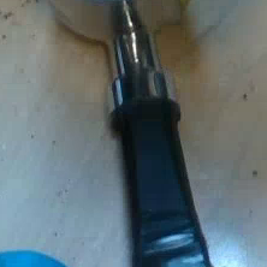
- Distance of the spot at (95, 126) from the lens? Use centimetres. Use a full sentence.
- The spot at (95, 126) sits 28.3 centimeters from the camera.
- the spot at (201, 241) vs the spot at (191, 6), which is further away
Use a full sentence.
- Of the spot at (201, 241) and the spot at (191, 6), the one with the larger depth is the spot at (191, 6).
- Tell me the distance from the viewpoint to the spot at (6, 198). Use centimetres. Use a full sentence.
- The spot at (6, 198) sits 27.6 centimeters from the camera.
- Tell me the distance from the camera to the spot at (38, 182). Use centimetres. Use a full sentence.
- Measured from the camera, the spot at (38, 182) is 27.7 centimeters away.
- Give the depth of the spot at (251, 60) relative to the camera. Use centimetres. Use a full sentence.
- In camera coordinates, the spot at (251, 60) has a depth of 28.9 centimeters.
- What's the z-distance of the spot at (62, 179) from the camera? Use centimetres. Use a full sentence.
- Measured from the camera, the spot at (62, 179) is 27.7 centimeters away.
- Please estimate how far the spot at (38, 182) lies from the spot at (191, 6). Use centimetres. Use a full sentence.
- The distance of the spot at (38, 182) from the spot at (191, 6) is about 9.3 centimeters.
